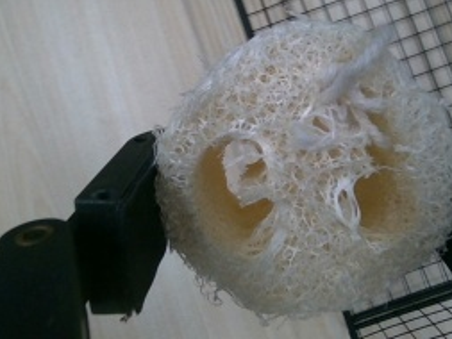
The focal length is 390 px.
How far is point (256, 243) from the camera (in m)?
0.071
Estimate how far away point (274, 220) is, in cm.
7.0
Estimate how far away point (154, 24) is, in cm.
27.0
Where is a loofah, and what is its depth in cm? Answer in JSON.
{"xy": [308, 179], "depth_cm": 6.7}
